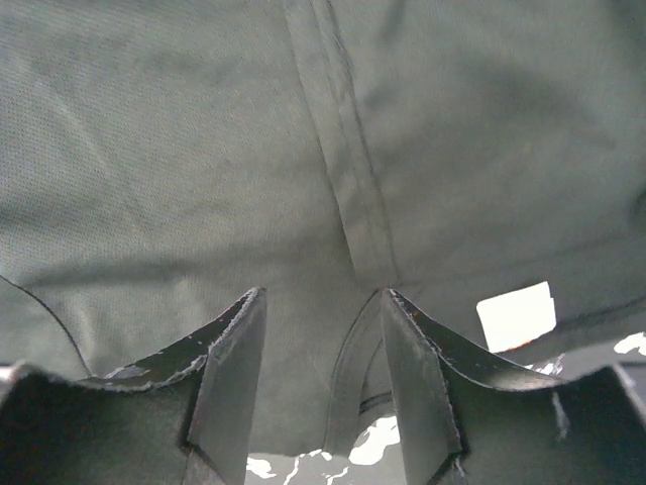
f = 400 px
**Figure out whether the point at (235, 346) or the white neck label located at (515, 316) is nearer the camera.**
The point at (235, 346).

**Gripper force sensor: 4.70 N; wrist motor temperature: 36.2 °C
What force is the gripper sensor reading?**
4.70 N

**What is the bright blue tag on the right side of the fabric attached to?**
The tag is white, not bright blue, and it appears to be attached to the dark garment.

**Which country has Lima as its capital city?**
Peru

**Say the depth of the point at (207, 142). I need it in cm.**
About 15.9 cm.

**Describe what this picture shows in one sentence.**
A close view from above of a dark grey-green garment with stitched seams and a small white tag, with two dark gripper fingers reaching in from the bottom edge.

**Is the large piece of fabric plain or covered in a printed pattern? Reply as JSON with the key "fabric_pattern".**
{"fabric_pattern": "plain"}

